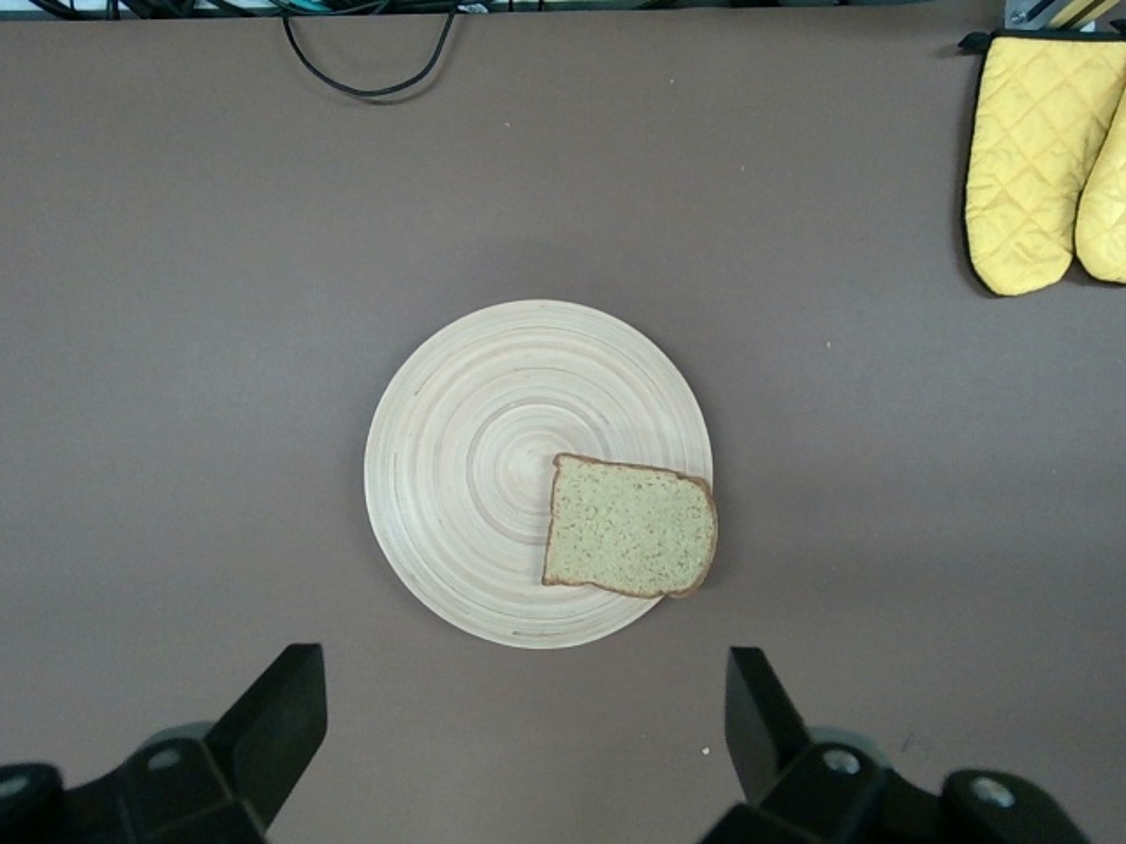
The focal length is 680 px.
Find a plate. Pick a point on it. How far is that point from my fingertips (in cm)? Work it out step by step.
Where the fingertips would meet: pixel (525, 687), depth ≈ 16.4 cm
Plate: pixel (475, 458), depth ≈ 62.0 cm
Forward = object depth − fingertip depth = 62.0 − 16.4 = 45.6 cm
Right of the fingertips ≈ -7.4 cm
Down from the fingertips ≈ -3.6 cm
Straight-line distance = √(forward² + right² + down²) = √(45.6² + (-7.4)² + (-3.6)²) = 46.3 cm
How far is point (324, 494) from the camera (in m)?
0.633
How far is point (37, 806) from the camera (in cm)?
9.6
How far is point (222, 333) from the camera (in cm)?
62.6
